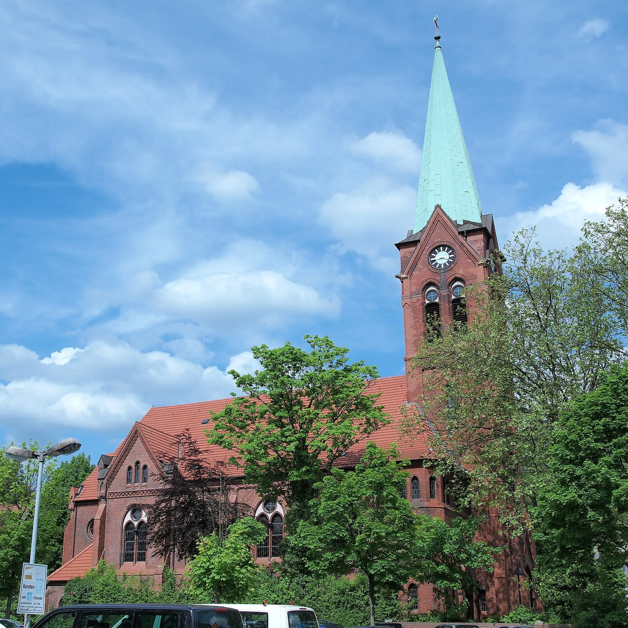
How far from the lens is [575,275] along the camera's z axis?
2723cm

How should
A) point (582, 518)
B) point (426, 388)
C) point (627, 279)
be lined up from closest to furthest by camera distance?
1. point (582, 518)
2. point (627, 279)
3. point (426, 388)

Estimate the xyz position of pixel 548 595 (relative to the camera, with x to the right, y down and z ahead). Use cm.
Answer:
(1026, 1234, 3022)

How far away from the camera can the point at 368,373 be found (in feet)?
118

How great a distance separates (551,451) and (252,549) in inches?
896

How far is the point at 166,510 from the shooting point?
115ft

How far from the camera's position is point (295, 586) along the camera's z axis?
103ft

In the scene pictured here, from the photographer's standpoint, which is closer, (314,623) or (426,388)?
(314,623)

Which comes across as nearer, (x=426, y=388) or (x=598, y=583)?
(x=598, y=583)

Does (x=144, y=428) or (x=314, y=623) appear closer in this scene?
(x=314, y=623)

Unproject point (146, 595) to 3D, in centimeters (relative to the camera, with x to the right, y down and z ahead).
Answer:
(-881, 1481, 3634)

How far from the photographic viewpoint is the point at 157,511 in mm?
35438

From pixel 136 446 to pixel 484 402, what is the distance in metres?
24.8

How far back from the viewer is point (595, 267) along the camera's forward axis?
87.7 feet

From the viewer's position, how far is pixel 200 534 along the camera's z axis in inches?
1314

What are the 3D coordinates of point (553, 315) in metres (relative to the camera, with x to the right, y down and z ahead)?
(9.56, 0.08, 27.58)

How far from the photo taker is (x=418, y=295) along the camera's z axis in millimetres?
42312

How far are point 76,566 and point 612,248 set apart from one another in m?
36.0

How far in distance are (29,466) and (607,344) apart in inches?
1395

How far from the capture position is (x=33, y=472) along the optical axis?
44188mm

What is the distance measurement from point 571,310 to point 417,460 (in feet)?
46.3

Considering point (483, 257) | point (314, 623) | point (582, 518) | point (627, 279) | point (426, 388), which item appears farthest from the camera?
point (483, 257)

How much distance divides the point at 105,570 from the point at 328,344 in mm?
19464
